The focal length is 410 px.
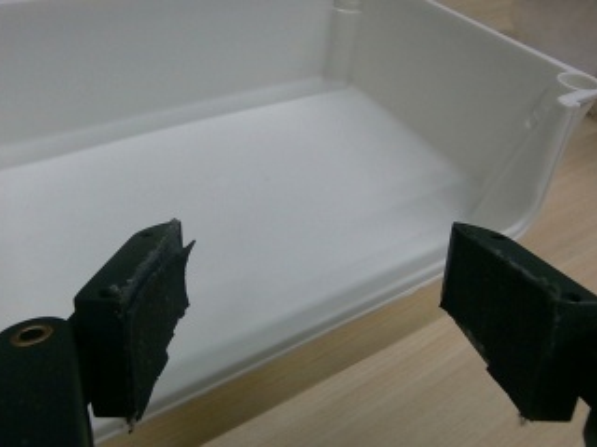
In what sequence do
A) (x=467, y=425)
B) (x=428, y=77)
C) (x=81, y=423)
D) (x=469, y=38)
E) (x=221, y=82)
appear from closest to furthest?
(x=81, y=423) → (x=467, y=425) → (x=469, y=38) → (x=428, y=77) → (x=221, y=82)

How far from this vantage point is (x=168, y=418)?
0.149m

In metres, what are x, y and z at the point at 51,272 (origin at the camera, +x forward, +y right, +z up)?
(0.188, -0.119, -0.024)

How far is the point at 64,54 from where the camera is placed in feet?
0.744

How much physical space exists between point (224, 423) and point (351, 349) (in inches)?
2.34

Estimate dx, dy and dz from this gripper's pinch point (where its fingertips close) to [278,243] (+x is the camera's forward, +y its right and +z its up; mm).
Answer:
(97, -15, -3)

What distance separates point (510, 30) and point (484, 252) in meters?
0.449

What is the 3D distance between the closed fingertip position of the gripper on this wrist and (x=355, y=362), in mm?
77

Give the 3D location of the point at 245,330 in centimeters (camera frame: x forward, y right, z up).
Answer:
(17.5, -2.3, -4.7)

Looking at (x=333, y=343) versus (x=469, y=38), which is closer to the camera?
(x=333, y=343)

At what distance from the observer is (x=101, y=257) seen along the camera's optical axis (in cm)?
19.6

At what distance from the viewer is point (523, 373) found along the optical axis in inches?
3.06

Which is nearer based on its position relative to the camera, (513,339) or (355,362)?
(513,339)

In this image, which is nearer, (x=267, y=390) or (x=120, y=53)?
(x=267, y=390)

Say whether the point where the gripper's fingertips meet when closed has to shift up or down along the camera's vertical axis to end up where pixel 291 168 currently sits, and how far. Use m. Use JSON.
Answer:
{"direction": "up", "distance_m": 0.041}

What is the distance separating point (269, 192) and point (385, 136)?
0.098 m

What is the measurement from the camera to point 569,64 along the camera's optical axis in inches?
12.95

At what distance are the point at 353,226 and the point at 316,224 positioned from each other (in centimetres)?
2.0

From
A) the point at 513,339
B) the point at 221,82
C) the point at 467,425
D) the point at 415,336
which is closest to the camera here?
the point at 513,339

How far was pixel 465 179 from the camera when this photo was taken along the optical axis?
0.253 meters

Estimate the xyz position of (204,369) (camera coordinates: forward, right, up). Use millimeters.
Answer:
(144, -34, -53)

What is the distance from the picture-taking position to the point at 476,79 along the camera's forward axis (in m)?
0.230

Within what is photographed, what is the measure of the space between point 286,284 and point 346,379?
52 millimetres

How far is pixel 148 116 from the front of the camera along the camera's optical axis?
27.2 cm

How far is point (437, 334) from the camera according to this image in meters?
0.181

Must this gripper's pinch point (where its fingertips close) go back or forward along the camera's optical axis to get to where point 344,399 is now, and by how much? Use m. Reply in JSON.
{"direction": "forward", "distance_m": 0.045}

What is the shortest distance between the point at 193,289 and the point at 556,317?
0.151 meters
